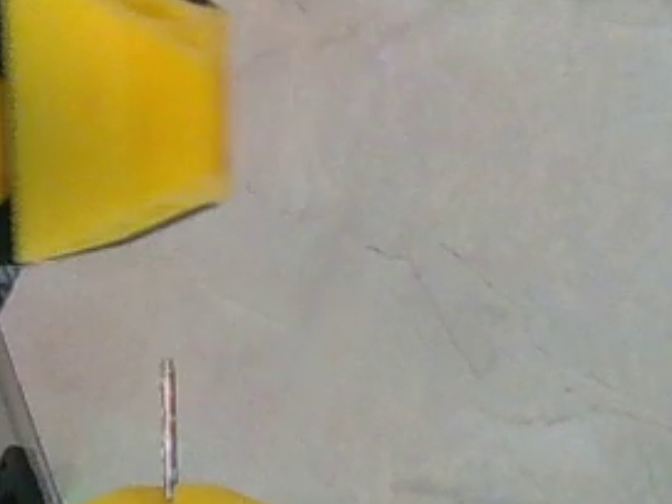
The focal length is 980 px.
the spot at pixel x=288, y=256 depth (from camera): 45 cm
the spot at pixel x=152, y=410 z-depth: 50 cm
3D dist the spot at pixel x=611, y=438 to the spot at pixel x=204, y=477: 20 cm
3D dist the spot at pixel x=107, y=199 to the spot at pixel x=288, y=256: 30 cm
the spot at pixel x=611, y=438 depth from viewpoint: 31 cm
